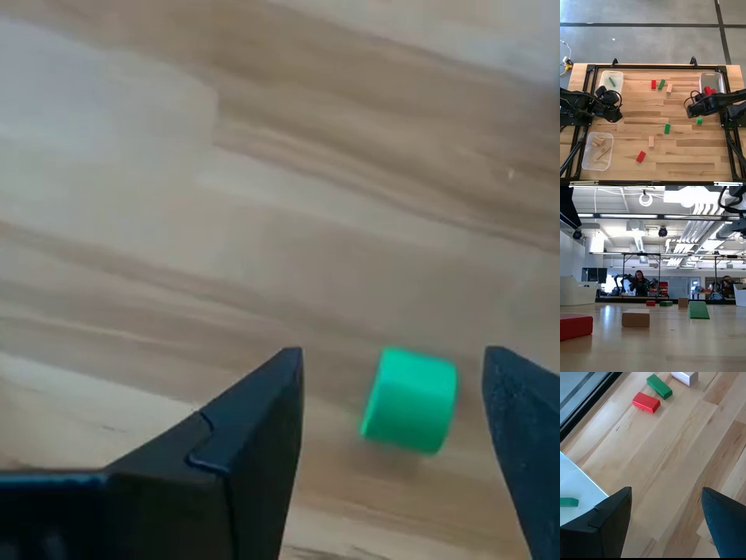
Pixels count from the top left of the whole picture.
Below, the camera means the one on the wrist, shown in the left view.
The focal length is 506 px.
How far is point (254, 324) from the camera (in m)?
0.21
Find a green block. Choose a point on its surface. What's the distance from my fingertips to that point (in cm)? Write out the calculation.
Where the fingertips would meet: pixel (402, 367), depth: about 10.9 cm
Green block: pixel (408, 400), depth: about 19.3 cm
Forward = object depth - fingertip depth = 19.3 - 10.9 = 8.4 cm
Right of the fingertips: about 1.1 cm
Down from the fingertips: about 2.7 cm
Total distance = sqrt(forward^2 + right^2 + down^2) = sqrt(8.4^2 + 1.1^2 + 2.7^2) = 8.9 cm
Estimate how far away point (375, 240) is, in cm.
20.7
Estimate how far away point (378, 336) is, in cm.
21.1
